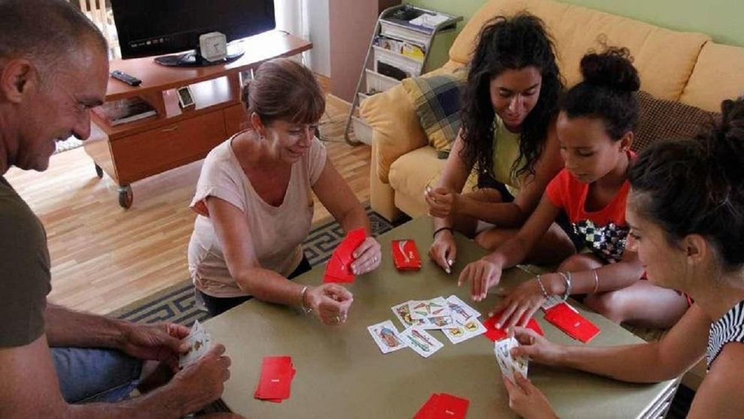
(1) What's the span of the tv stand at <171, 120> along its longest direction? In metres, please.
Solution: roughly 1.11 m
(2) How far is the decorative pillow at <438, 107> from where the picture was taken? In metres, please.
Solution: roughly 3.77 m
